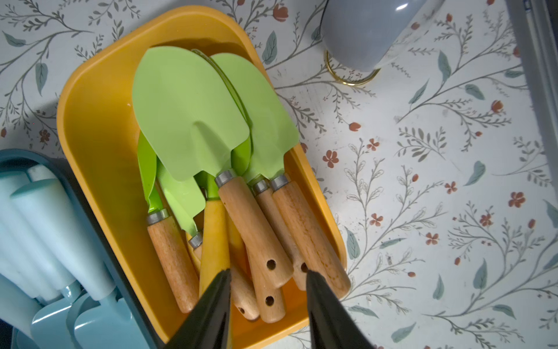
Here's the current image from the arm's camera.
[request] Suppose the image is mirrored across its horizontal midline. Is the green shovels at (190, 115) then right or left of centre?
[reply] Left.
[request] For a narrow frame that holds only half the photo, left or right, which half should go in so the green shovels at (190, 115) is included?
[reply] Left.
